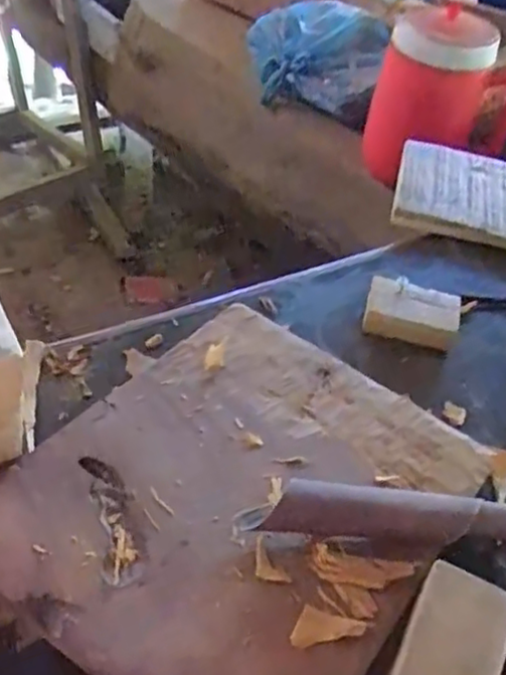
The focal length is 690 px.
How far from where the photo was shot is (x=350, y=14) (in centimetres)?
113.3

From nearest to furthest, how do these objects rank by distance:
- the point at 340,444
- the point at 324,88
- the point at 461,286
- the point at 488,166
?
the point at 340,444 → the point at 461,286 → the point at 488,166 → the point at 324,88

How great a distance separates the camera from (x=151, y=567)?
0.371 meters

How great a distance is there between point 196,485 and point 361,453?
0.107 metres

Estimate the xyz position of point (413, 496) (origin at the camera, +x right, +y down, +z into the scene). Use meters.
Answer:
(0.092, 0.091, 0.392)

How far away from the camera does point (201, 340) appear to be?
495 millimetres

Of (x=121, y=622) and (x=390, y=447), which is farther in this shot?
(x=390, y=447)

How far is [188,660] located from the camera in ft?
1.109

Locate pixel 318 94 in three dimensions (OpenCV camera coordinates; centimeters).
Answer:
(10.0, -37.1, 108.9)

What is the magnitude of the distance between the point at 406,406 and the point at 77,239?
136.3 cm

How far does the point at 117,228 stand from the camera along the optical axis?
1697mm

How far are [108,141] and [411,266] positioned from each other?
5.144ft

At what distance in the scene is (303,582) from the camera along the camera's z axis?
367 millimetres

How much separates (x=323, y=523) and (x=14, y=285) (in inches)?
56.97

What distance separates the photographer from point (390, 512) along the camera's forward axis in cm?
38.7

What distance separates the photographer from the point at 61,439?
425 millimetres

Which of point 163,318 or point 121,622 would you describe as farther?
point 163,318

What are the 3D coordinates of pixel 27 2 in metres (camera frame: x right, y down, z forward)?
(-0.538, -0.796, 1.709)

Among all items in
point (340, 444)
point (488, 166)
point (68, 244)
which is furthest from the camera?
point (68, 244)

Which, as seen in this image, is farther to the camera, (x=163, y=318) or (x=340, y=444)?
(x=163, y=318)

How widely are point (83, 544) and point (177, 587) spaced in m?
0.059

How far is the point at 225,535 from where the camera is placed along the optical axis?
38.5 centimetres

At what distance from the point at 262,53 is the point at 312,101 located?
14.5 centimetres
